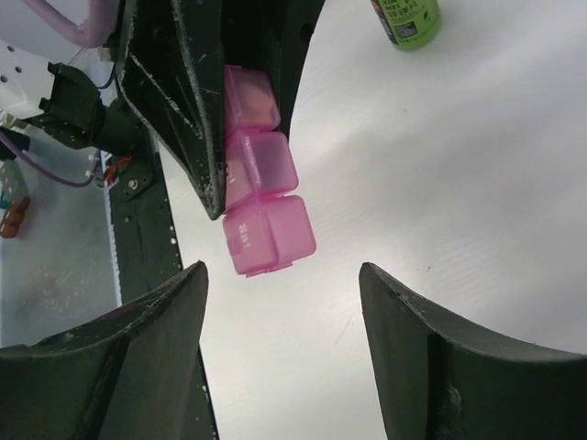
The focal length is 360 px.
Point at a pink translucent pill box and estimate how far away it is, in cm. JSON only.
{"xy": [268, 231], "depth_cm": 13.8}
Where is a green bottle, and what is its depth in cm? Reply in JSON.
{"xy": [410, 22], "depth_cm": 30.9}
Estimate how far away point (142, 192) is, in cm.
51.7
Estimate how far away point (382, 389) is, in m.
0.11
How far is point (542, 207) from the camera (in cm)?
26.5
